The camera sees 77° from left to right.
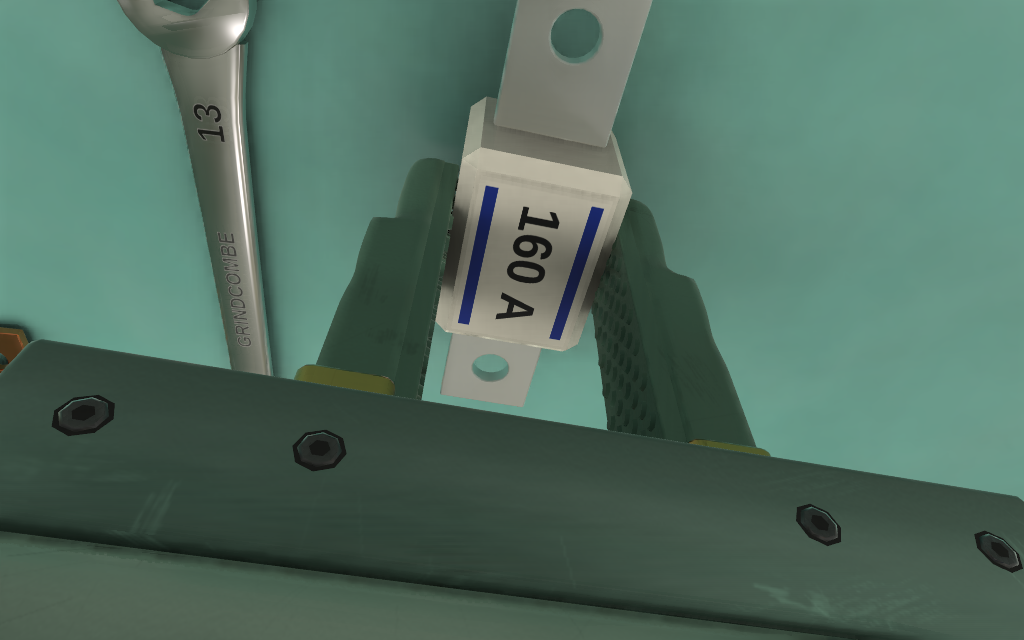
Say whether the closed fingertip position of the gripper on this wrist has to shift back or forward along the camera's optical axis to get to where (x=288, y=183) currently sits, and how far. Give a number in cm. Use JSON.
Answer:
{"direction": "forward", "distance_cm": 2.2}

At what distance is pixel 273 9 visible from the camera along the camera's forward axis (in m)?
0.146

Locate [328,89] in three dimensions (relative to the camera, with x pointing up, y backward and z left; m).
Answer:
(0.057, -0.157, 0.045)

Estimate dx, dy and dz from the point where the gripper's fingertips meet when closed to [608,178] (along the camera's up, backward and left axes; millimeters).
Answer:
(3, 27, -15)

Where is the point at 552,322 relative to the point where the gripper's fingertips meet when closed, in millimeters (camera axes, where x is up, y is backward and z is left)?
(-25, 8, -6)

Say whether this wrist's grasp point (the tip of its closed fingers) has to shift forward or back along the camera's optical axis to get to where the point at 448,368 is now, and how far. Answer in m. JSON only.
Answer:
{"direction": "forward", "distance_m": 0.021}

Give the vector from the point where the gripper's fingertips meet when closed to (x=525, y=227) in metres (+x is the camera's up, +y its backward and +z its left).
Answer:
(-0.006, 0.023, 0.001)

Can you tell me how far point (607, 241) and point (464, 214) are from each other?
0.030 m

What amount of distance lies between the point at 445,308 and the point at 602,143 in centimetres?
4.9

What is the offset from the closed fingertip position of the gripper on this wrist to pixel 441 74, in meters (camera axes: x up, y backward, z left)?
(0.035, -0.004, 0.020)

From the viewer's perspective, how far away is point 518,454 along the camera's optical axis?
6.4 centimetres

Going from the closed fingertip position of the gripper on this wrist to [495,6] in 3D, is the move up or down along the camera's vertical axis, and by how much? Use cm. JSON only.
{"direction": "up", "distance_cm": 4.7}

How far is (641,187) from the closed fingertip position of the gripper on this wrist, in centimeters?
4.0

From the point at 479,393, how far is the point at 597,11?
10.1 centimetres

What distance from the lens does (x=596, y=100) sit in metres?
0.127

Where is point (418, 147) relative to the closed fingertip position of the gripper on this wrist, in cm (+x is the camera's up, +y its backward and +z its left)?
(2.1, -1.5, 2.8)

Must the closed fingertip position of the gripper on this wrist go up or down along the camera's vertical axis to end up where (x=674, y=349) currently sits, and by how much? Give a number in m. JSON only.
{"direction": "down", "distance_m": 0.029}

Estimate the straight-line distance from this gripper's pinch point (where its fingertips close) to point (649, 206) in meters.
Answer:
0.044

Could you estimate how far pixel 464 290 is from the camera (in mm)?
137

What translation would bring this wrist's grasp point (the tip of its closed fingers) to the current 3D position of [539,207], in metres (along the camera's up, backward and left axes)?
(-0.002, 0.026, -0.002)
